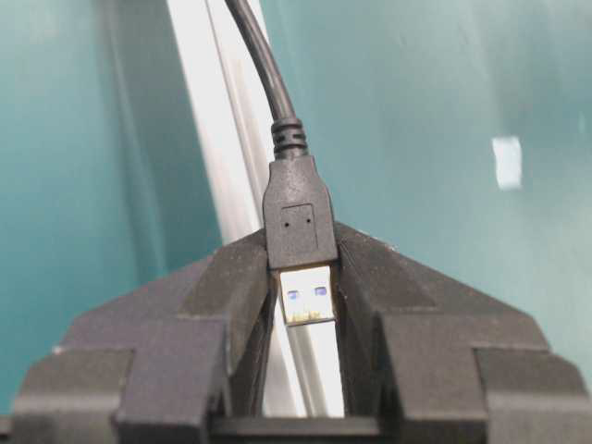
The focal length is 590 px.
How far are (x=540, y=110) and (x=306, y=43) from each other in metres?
0.09

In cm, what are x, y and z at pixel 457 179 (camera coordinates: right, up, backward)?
(6.5, 1.5, -22.4)

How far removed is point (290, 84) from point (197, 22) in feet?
0.14

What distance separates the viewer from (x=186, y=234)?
216 millimetres

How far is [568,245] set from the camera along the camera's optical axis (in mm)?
223

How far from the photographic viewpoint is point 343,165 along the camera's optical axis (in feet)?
0.73

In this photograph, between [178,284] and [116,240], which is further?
[116,240]

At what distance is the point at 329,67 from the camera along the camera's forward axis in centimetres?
22.5

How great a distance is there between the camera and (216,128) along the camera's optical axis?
0.663 feet

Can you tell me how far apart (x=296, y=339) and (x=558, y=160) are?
4.83 inches

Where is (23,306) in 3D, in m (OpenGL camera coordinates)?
(-0.094, -0.032, -0.210)

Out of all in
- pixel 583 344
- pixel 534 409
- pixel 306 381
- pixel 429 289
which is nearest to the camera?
pixel 534 409

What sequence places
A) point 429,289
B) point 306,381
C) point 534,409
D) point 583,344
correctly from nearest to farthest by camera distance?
1. point 534,409
2. point 429,289
3. point 306,381
4. point 583,344

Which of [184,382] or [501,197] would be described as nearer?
[184,382]

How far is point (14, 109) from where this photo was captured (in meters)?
0.22

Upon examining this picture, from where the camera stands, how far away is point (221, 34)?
0.20 metres

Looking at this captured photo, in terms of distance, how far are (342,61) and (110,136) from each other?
0.302 ft

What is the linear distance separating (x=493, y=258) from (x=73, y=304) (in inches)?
6.13

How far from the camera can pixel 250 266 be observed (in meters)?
0.12

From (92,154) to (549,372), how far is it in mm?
184

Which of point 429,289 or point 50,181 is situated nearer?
point 429,289

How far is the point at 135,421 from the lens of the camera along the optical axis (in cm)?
7.0

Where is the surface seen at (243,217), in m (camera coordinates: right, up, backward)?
(-0.014, 0.000, -0.197)
